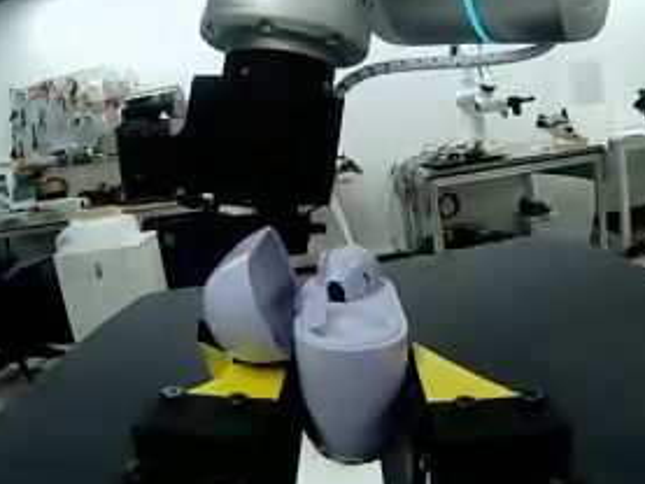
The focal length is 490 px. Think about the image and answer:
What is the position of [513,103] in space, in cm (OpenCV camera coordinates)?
(107.6, -76.3, 254.4)

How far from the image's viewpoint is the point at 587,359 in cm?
34.7

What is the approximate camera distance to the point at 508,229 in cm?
311.2

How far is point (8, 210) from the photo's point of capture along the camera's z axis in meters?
2.825

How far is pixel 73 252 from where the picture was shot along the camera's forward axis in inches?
81.09

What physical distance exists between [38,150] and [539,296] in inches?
143.49

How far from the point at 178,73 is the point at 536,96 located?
93.90 inches

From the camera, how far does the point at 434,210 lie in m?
2.312

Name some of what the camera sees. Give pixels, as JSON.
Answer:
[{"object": "case", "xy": [355, 343]}]

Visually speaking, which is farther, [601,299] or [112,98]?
[112,98]

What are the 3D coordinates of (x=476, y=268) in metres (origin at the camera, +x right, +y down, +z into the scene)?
(0.206, 0.040, 0.644)

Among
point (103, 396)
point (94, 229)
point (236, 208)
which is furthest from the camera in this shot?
point (94, 229)

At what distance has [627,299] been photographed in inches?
17.12

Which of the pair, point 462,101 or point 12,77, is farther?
point 12,77

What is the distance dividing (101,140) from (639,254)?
3625 millimetres

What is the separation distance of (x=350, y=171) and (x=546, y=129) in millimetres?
1138

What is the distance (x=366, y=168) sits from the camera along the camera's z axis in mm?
3073

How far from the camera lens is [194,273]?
9.168 feet
